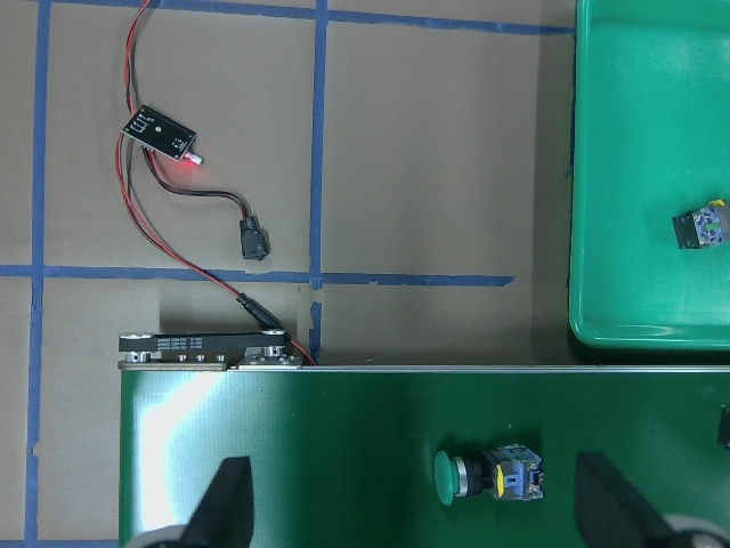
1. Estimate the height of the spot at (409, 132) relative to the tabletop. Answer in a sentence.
It's 0.0 cm up.
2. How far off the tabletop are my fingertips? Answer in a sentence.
I'd estimate 32.5 cm.
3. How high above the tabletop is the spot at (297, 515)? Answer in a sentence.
It's 7.5 cm up.
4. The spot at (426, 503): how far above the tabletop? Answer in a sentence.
It's 7.6 cm up.
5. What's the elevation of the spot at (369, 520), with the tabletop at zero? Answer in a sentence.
Its height is 7.6 cm.
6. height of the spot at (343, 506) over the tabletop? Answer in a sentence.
It's 7.5 cm up.
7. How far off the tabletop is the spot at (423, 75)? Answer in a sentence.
Its height is 0.0 cm.
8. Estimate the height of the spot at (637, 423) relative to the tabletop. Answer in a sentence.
Its height is 7.7 cm.
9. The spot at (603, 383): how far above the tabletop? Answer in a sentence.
It's 7.7 cm up.
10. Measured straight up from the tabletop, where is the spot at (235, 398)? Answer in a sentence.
It's 7.2 cm up.
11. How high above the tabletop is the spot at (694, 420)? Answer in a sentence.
Its height is 7.6 cm.
